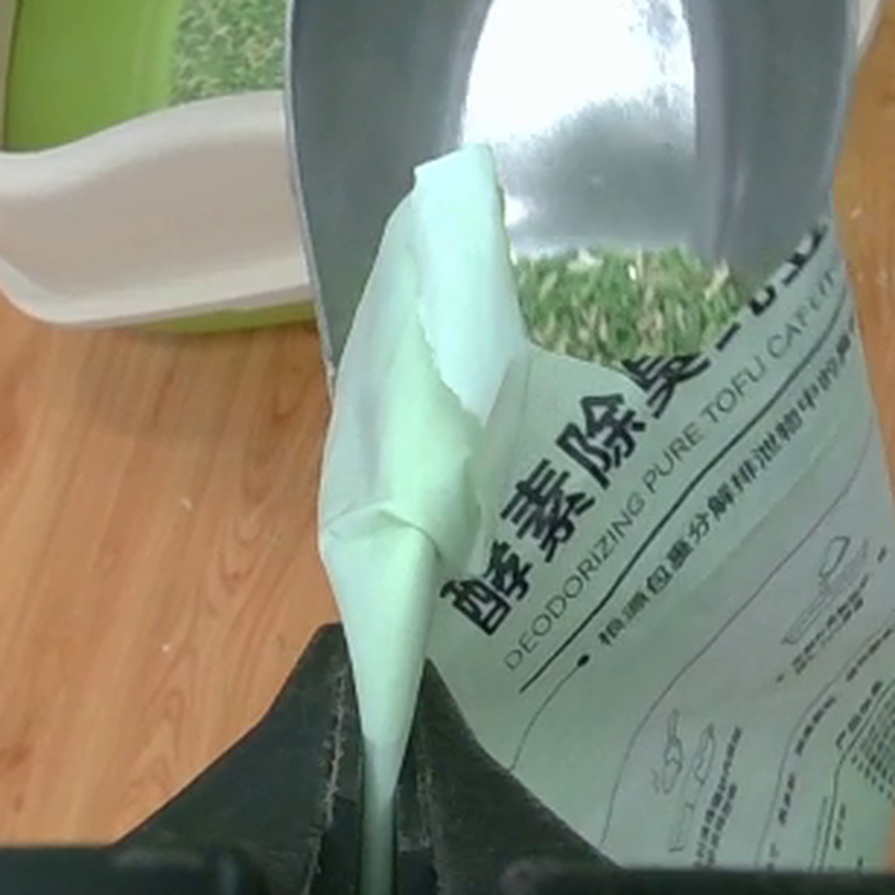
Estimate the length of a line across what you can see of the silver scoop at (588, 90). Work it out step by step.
Actual size ≈ 8.6 cm
Opposite edges: (287, 90), (846, 90)
Apparent size = 846 − 287 = 559 px
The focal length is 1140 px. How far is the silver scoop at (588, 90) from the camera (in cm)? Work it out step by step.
Distance from the camera = focal length × actual size ÷ apparent size = 1140 × 8.6 ÷ 559 = 17.5 cm
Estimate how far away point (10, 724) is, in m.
0.529
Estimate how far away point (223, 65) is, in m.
0.548
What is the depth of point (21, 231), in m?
0.409
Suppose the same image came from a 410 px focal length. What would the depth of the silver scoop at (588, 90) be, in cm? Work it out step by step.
Distance from the camera = focal length × actual size ÷ apparent size = 410 × 8.6 ÷ 559 = 6.3 cm
